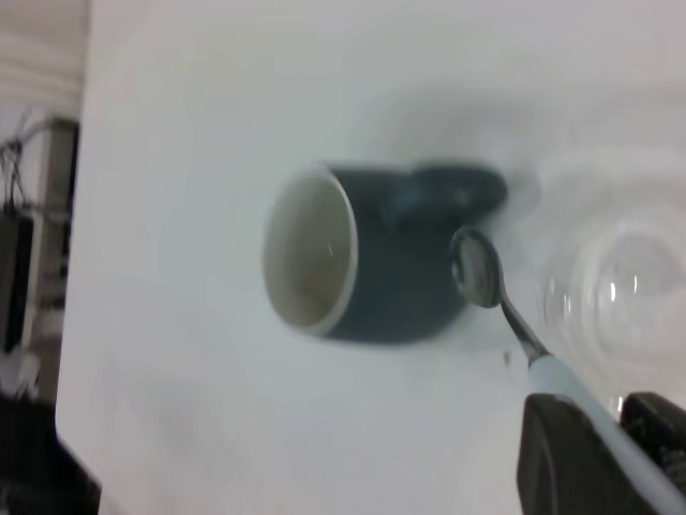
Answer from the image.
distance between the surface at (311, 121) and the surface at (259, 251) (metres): 0.109
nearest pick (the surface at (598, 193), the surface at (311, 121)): surface at (598, 193)
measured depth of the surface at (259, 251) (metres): 0.500
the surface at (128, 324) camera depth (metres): 0.686
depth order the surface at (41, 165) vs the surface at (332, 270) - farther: surface at (41, 165)
